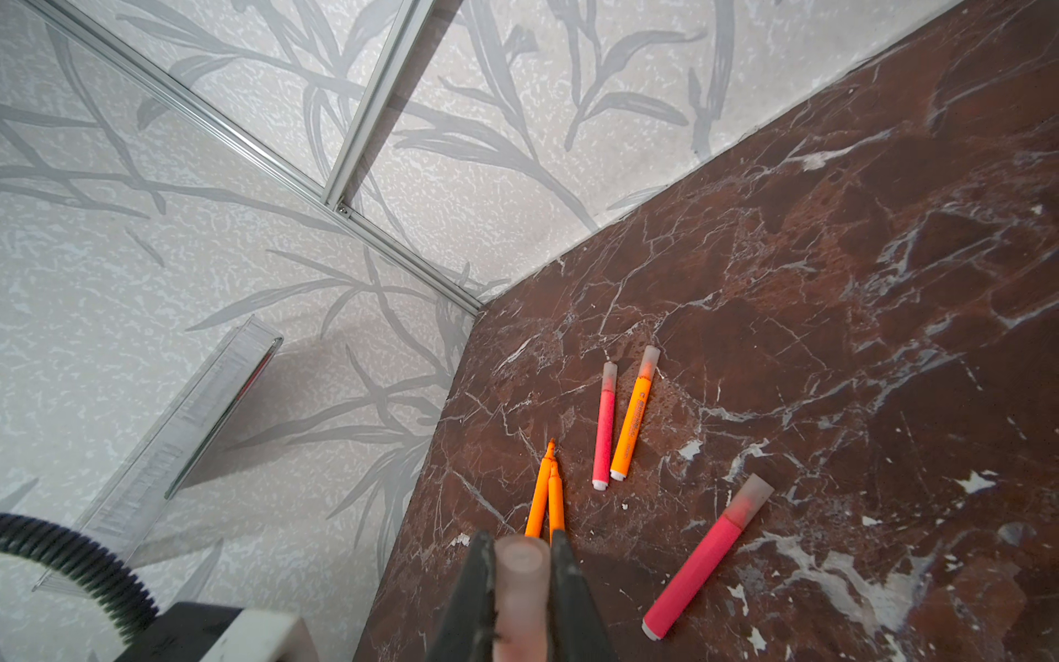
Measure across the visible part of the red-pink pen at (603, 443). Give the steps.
Physical size ≈ 13.5 cm
Opposite edges: (599, 490), (611, 362)
Apparent size = √((611 - 599)² + (490 - 362)²) = 129 px
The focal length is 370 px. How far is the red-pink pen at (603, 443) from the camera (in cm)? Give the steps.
Distance = focal length × physical size / apparent size = 370 × 13.5 / 129 = 38.7 cm
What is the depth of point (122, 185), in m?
0.606
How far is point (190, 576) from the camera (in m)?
0.544
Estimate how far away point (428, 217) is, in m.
0.773
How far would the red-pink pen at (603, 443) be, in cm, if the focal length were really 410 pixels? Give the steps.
Distance = focal length × physical size / apparent size = 410 × 13.5 / 129 = 42.9 cm
